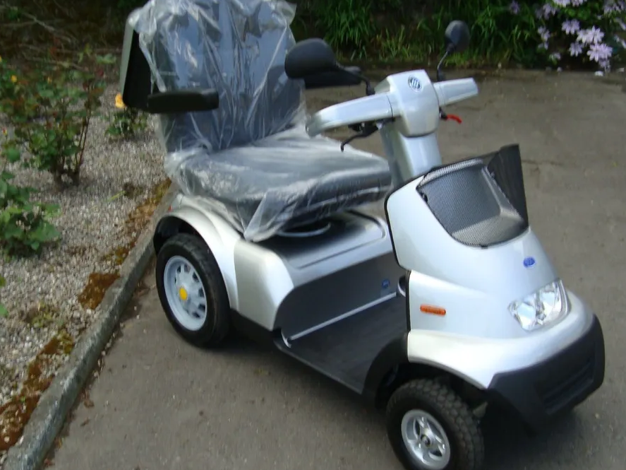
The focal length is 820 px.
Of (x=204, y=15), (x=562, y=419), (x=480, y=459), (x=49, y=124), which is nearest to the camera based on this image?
(x=480, y=459)

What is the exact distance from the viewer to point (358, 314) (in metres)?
3.82

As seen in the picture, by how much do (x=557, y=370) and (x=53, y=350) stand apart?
91.3 inches

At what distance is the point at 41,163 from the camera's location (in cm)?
555

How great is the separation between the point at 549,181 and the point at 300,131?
2.54m

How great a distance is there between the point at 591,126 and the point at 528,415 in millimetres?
5173

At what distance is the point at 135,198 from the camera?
5701 mm

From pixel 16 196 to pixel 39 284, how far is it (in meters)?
0.59

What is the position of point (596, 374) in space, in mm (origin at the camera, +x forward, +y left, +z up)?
(3119, -1059, -523)

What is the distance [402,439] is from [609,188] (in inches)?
143

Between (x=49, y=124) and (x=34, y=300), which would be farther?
(x=49, y=124)

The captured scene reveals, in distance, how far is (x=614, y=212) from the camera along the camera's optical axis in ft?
18.6

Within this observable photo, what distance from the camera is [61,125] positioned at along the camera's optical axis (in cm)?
544

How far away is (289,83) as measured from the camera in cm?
442

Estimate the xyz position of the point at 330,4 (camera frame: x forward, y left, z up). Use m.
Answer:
(9.81, -0.21, 2.76)

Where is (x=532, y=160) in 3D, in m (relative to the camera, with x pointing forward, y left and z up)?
(6.68, -1.77, 0.61)

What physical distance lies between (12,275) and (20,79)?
3.32 m

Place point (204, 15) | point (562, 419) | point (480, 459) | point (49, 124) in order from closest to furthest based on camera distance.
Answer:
point (480, 459) → point (562, 419) → point (204, 15) → point (49, 124)

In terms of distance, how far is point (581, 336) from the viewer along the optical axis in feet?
9.93

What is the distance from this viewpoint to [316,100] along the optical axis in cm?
826

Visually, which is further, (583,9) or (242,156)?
(583,9)

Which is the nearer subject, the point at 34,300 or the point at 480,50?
the point at 34,300

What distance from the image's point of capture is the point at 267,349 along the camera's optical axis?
12.8 feet
